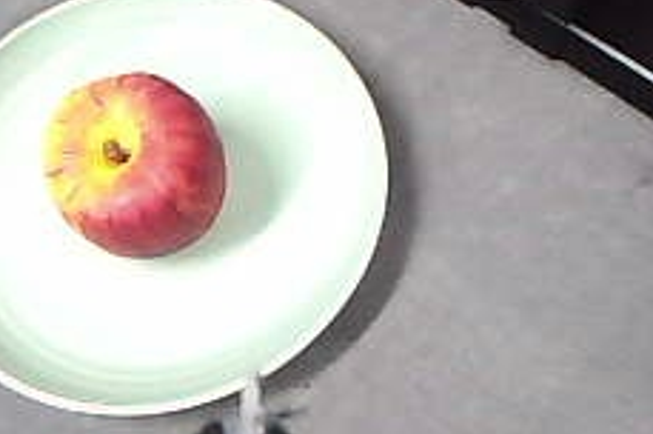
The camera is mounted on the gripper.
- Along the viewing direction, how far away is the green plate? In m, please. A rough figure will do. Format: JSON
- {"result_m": 0.52}
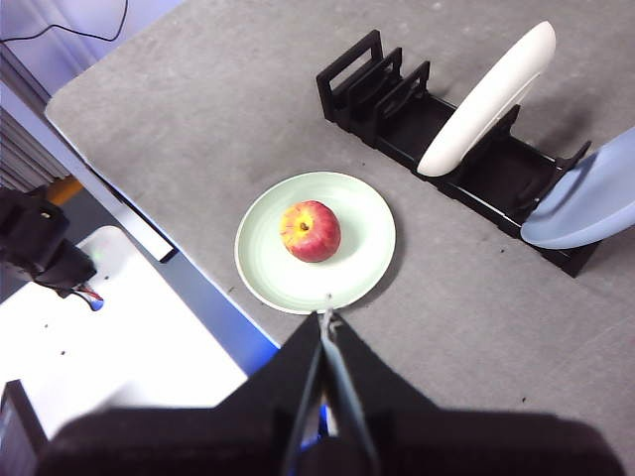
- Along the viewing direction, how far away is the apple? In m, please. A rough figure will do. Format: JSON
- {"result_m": 0.50}
